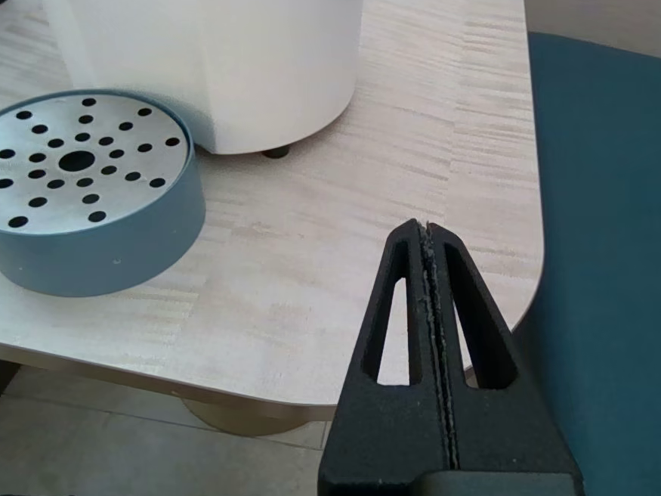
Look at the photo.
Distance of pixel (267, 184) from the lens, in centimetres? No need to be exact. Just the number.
33
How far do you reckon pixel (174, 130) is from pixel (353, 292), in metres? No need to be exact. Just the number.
0.14
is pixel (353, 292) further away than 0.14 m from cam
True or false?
true
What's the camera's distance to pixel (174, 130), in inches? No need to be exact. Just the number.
11
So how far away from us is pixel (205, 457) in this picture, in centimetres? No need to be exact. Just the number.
96
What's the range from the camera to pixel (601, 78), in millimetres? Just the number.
994
